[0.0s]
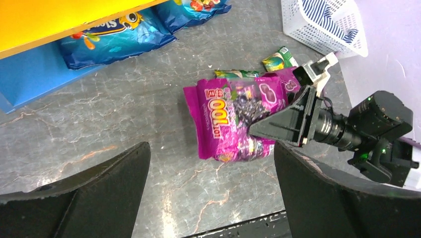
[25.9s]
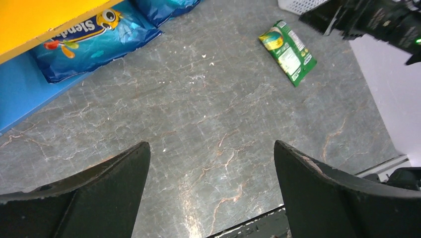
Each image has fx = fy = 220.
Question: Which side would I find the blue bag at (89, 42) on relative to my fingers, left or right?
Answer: Left

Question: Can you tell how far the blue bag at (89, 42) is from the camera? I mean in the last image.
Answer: Around 0.335 m

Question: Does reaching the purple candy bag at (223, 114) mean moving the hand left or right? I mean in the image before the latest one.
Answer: Right

